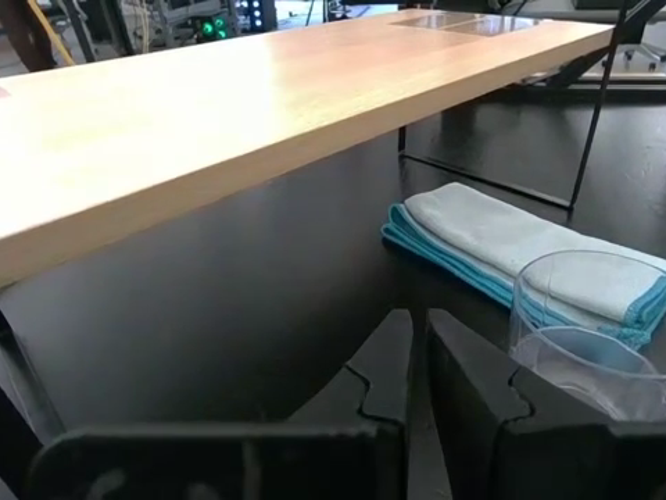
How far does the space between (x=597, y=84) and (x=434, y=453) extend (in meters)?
0.683

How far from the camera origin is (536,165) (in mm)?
459

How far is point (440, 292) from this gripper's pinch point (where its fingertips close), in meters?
0.203

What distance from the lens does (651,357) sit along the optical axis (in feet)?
0.765

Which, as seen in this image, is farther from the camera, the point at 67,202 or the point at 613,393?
the point at 613,393

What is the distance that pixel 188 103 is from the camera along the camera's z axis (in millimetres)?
201

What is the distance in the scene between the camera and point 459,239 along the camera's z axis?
32.9 cm

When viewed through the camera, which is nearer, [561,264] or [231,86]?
[231,86]

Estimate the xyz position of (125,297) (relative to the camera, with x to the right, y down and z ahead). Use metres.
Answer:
(-0.147, 0.034, 0.336)

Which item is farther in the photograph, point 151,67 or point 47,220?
point 151,67

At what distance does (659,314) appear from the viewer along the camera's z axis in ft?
0.814

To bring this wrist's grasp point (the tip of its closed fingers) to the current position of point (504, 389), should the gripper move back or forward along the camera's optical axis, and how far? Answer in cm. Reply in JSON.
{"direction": "back", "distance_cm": 4.3}

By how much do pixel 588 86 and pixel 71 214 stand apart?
748mm

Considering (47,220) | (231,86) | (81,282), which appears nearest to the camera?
(47,220)

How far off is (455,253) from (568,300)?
8.6 centimetres

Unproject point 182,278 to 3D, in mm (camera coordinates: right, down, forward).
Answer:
(-112, 21, 349)

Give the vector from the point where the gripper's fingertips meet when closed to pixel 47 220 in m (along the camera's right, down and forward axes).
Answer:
(-0.092, -0.028, 0.011)

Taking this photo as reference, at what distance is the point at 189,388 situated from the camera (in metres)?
0.258

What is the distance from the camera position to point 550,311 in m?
0.259

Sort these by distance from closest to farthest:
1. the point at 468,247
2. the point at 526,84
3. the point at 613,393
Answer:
the point at 613,393 → the point at 468,247 → the point at 526,84

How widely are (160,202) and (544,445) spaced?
0.389 feet

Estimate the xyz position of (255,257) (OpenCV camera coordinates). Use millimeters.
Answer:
(-60, 6, 363)

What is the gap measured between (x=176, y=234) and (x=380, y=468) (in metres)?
0.392

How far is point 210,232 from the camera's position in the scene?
0.402 metres

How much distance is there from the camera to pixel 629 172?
0.427 meters

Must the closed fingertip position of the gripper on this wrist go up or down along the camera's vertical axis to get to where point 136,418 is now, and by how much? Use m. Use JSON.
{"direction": "down", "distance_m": 0.069}

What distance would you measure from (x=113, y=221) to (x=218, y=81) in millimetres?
130
